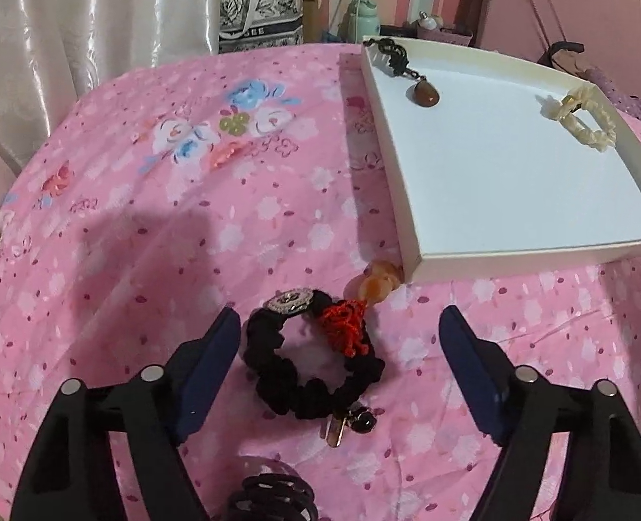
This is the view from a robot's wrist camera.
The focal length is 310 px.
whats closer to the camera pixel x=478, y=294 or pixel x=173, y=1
Pixel x=478, y=294

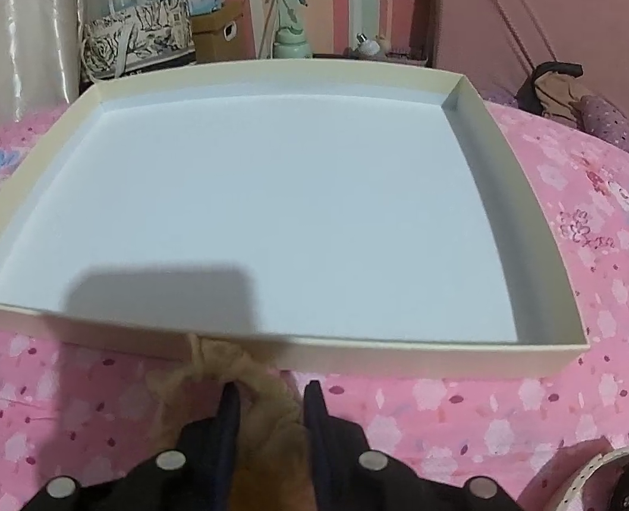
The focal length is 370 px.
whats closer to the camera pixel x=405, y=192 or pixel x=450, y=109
Pixel x=405, y=192

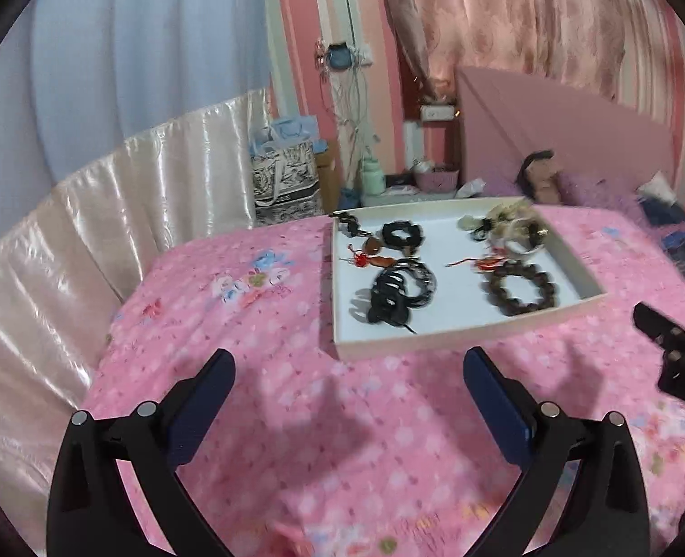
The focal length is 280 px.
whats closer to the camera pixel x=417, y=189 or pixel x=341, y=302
Pixel x=341, y=302

